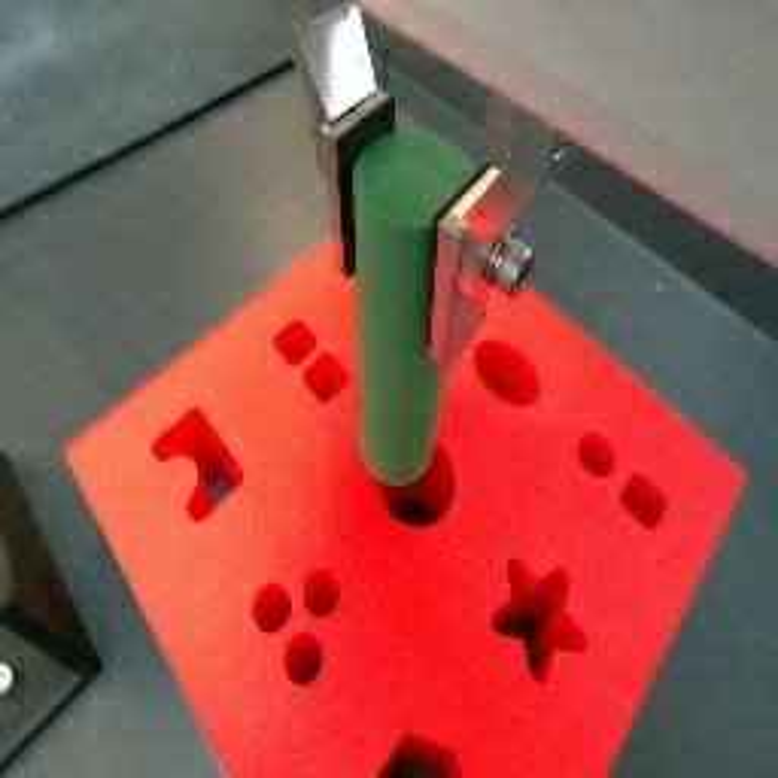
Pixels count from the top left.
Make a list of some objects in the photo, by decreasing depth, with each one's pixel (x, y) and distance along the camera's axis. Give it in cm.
1. red shape sorter board: [509, 612], 21.1 cm
2. black plastic part: [44, 642], 18.6 cm

